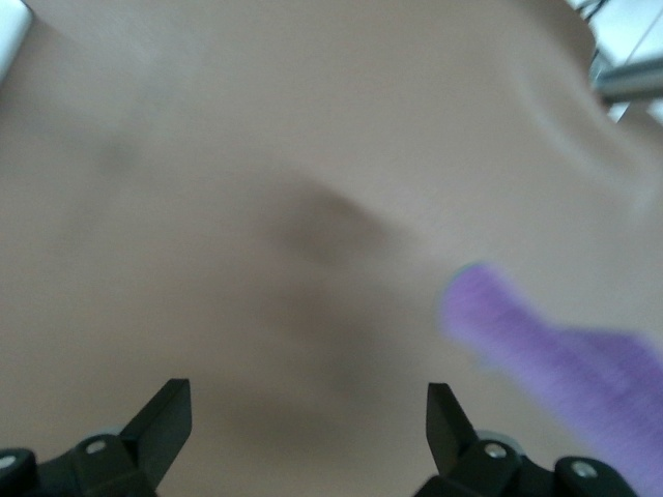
<question>From the camera, how far is the spot at pixel <442, 440>? Roughly is fine. Tell me briefly.</question>
<answer>13 centimeters, roughly.</answer>
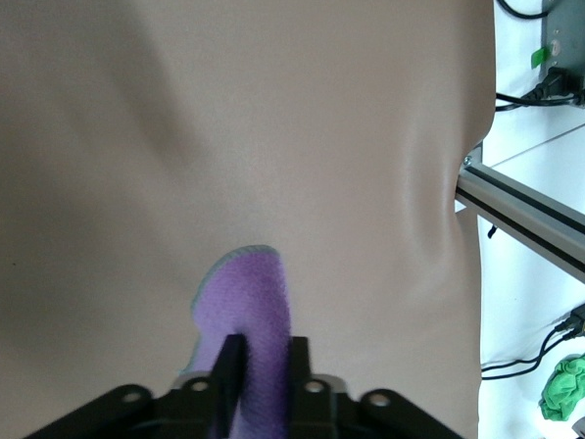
<question>From the camera, how far is the spot at pixel <385, 383>? Roughly is fine. Tell me briefly.</question>
<answer>63 centimeters, roughly.</answer>
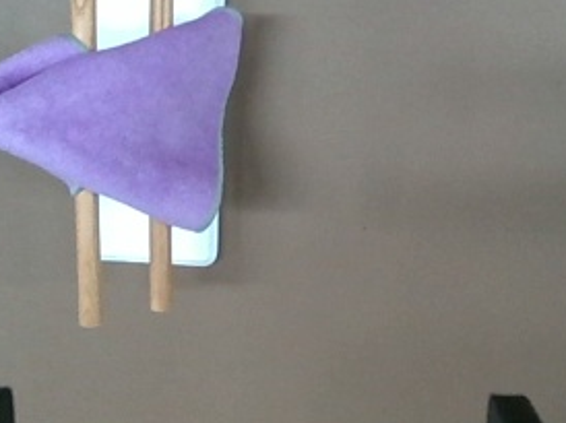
<question>From the camera, how far is the spot at pixel <217, 98>? Roughly is fine. Tell me briefly.</question>
<answer>52 centimeters, roughly.</answer>
